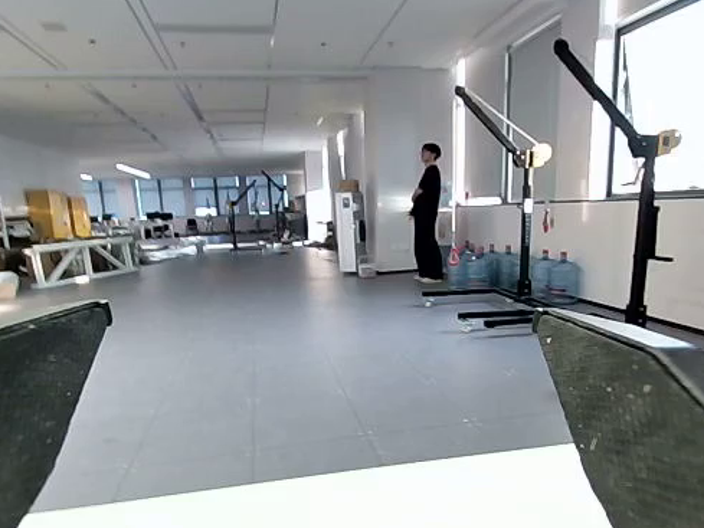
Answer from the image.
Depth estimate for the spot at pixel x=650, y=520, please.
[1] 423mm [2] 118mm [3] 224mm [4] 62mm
[4]
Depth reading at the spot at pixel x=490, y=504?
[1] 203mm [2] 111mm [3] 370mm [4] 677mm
[3]
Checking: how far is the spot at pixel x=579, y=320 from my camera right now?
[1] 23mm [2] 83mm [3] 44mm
[2]
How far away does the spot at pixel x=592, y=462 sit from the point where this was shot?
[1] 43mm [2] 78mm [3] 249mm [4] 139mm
[2]
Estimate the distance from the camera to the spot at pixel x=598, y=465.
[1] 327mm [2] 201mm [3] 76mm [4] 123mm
[3]
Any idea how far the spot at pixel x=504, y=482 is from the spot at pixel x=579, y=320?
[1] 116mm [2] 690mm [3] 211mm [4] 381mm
[4]
